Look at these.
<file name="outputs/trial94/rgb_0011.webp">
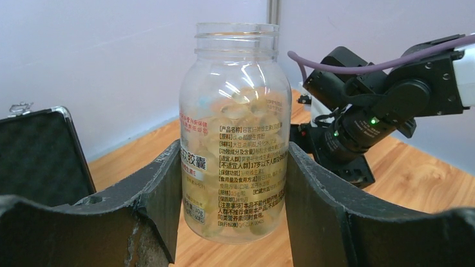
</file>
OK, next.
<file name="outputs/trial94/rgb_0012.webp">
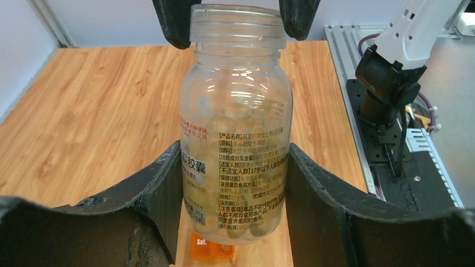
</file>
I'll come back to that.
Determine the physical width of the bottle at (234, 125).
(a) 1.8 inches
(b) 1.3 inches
a
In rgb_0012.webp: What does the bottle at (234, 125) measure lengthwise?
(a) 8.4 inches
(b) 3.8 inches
b
